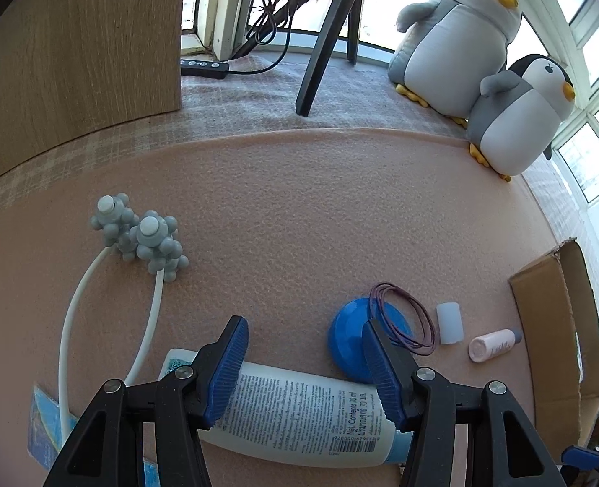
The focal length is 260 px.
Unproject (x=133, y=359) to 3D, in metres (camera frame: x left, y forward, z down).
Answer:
(0.089, 0.106, 0.060)

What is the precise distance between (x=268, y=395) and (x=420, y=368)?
0.059 meters

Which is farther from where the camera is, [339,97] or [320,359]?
[339,97]

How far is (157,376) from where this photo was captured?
0.348 ft

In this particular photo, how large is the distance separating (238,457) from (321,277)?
11.6 cm

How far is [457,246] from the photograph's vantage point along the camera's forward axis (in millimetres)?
200

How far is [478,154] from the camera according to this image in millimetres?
286

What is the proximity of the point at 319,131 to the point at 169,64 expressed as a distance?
144 mm

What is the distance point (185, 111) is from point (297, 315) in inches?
7.64

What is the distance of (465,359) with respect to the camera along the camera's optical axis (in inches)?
6.02

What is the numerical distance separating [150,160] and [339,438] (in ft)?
0.675

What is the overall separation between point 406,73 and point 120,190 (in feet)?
1.241

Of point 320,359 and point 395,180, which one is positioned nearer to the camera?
point 320,359

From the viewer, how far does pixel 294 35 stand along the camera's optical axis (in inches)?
11.29

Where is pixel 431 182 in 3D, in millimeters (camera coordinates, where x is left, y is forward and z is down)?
(-130, 228, -62)

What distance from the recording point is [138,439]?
0.169 feet

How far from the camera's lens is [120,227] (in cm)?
10.1

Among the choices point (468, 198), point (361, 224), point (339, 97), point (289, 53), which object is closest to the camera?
point (361, 224)

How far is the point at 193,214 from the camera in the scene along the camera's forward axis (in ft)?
0.496

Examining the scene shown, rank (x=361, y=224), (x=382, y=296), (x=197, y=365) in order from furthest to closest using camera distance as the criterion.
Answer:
(x=361, y=224), (x=382, y=296), (x=197, y=365)

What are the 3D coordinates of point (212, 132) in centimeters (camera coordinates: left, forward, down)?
(7.0, 18.6, -9.0)

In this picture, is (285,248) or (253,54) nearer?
(285,248)

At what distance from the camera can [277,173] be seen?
18.1 cm
